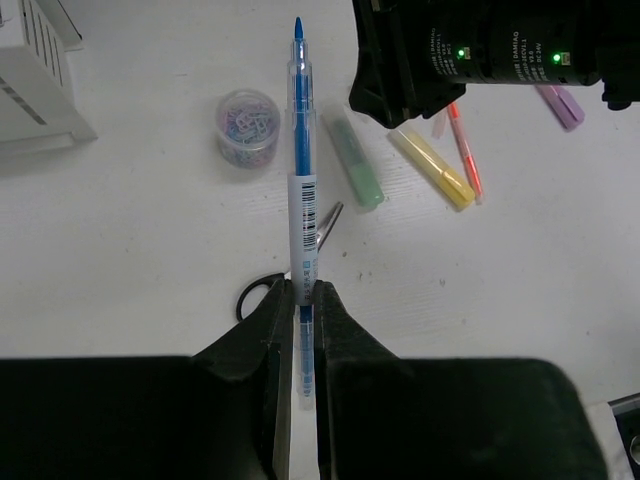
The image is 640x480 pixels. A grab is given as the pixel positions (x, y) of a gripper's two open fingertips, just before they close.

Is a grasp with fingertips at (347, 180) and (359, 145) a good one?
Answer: No

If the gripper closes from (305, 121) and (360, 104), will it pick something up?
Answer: No

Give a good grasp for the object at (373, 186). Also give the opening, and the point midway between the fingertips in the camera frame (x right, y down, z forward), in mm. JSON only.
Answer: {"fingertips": [[335, 168], [372, 156]], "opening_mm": 44, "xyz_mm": [33, -88, 417]}

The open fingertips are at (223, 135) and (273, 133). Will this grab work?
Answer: No

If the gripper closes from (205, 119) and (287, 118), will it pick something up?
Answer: Yes

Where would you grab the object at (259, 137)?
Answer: [[206, 133], [289, 135]]

